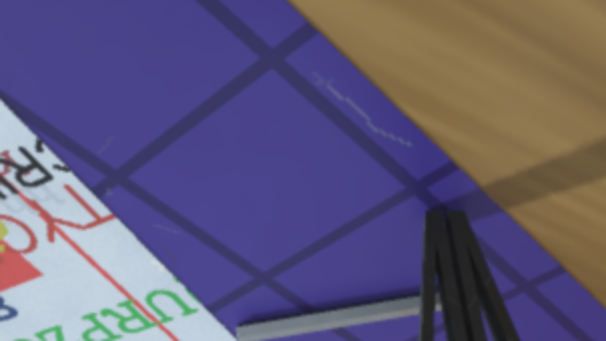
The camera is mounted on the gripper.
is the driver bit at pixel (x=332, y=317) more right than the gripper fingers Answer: no
